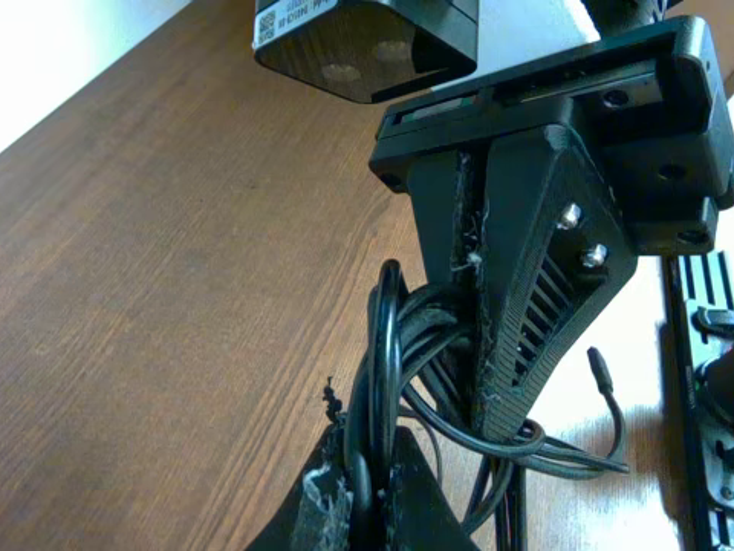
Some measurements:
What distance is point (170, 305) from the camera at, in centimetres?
Roughly 45.7cm
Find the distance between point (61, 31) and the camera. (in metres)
Roughly 0.585m
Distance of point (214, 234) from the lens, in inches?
Roughly 20.2in
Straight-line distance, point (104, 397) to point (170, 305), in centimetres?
Roughly 9.5cm
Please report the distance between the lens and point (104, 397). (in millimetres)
Roughly 400mm
